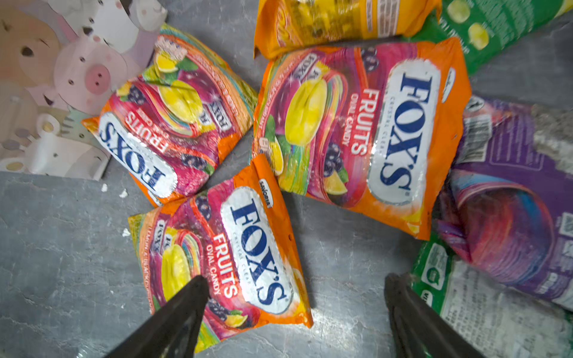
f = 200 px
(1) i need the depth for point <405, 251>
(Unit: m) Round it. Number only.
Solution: 0.17
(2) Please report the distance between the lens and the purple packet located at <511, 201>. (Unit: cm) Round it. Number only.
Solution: 12
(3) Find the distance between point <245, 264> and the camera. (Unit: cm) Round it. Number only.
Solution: 16
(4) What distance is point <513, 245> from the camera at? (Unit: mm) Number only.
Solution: 120
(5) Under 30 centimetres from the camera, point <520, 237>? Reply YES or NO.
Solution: YES
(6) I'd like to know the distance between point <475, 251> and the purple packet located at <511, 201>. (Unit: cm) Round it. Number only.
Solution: 4
